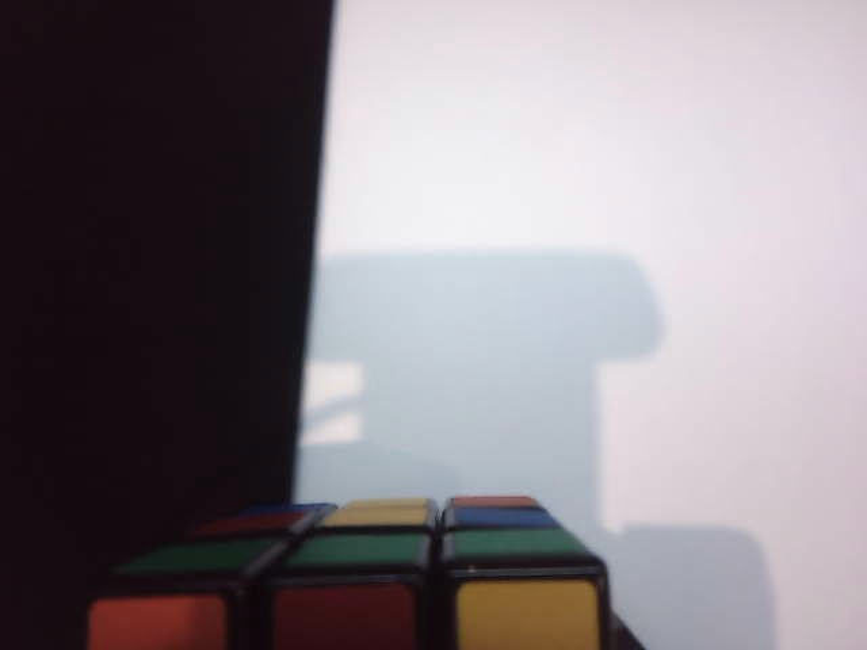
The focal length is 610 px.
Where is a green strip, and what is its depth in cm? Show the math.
Pixel: (214, 555)
Edges: (122, 565), (259, 553)
Span in pixels = sqrt((259 - 122)**2 + (565 - 553)**2) = 138 px
Actual span ~ 1.6 cm
Distance = focal length * actual span / span in pixels = 610 * 1.6 / 138 = 7.1 cm
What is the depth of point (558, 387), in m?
0.141
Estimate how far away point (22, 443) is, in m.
0.141
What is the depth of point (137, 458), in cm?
14.0
